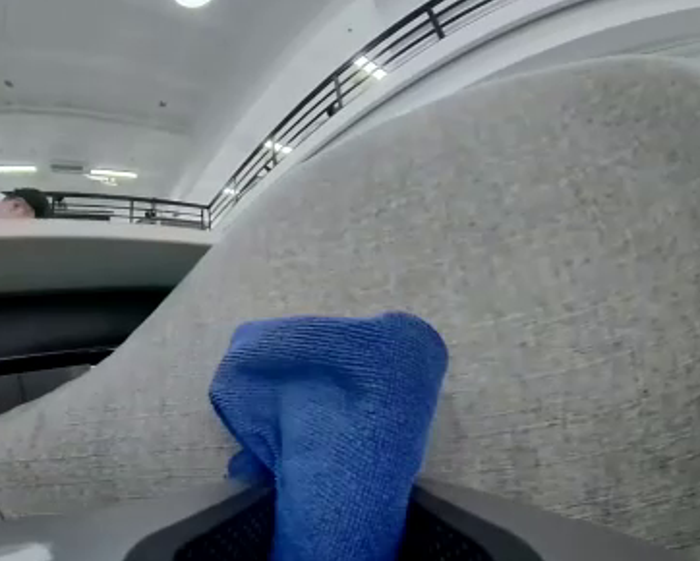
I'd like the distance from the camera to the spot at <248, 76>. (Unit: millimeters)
4621mm
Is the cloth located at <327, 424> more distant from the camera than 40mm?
Yes
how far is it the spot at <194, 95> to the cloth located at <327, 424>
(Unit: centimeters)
728.9cm
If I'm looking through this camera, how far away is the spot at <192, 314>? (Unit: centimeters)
13.6cm
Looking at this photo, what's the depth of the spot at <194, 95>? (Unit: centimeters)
532.8cm
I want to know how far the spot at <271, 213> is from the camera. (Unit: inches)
6.4in
